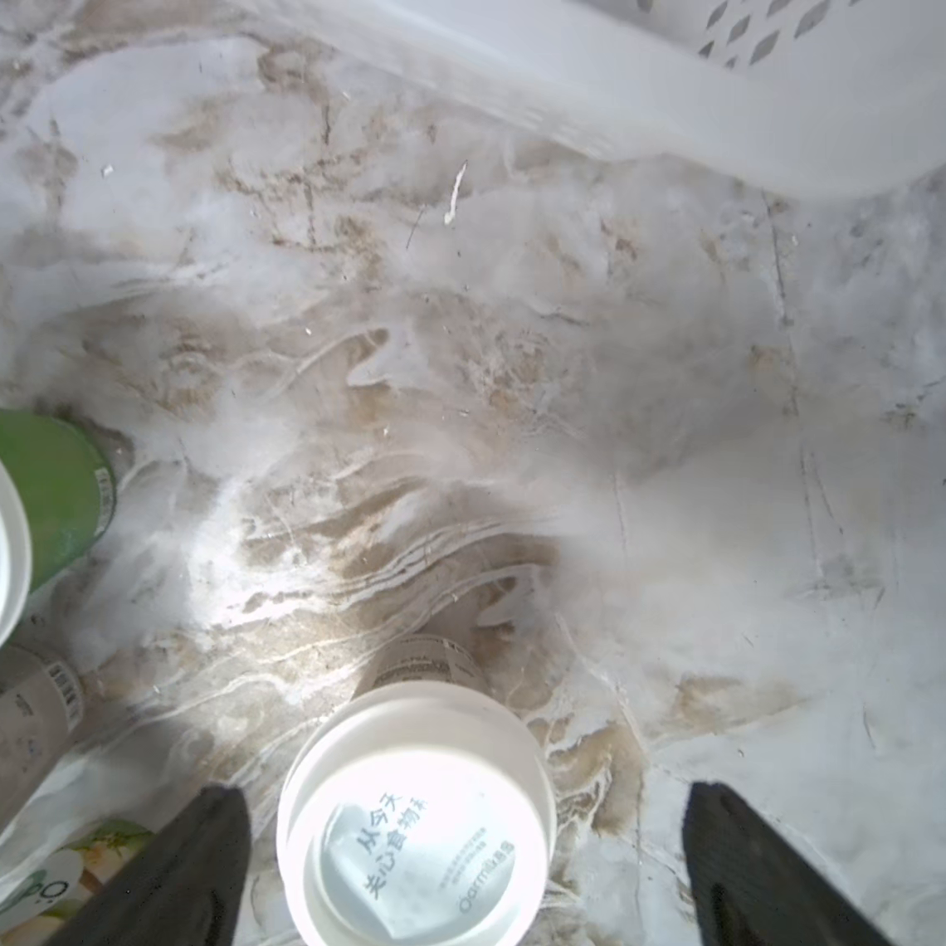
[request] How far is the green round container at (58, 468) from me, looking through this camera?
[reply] 6.3 inches
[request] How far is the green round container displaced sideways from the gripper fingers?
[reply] left: 4.7 inches
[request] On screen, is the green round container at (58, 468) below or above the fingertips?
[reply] above
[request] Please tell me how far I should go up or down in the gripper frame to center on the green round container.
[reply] up: 0.9 inches
